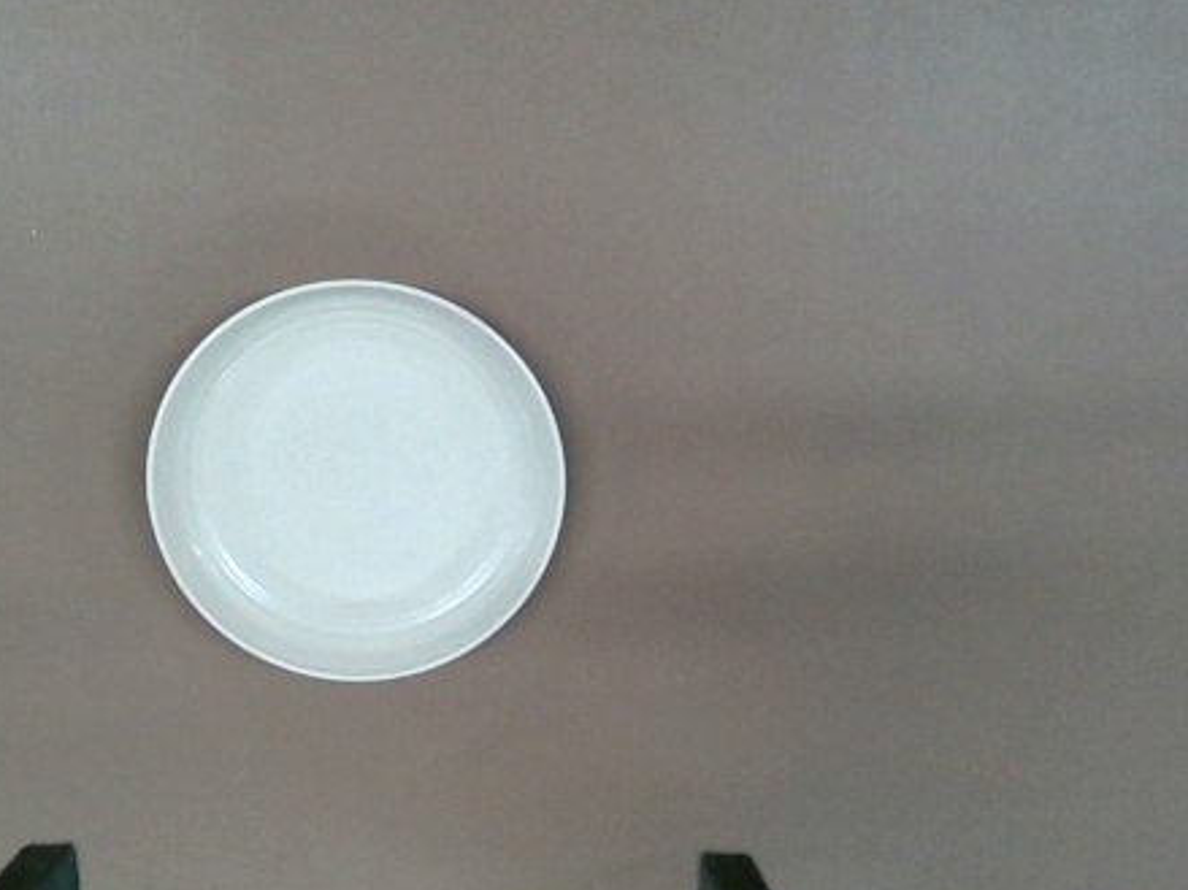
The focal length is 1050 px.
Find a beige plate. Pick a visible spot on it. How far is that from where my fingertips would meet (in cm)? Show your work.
Where the fingertips would meet: pixel (398, 875), depth: about 16.4 cm
Beige plate: pixel (358, 482), depth: about 51.9 cm
Forward = object depth - fingertip depth = 51.9 - 16.4 = 35.5 cm
Right of the fingertips: about -4.3 cm
Down from the fingertips: about -6.5 cm
Total distance = sqrt(forward^2 + right^2 + down^2) = sqrt(35.5^2 + (-4.3)^2 + (-6.5)^2) = 36.3 cm
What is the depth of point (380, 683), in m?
0.555
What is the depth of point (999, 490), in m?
0.541
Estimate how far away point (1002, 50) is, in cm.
48.3
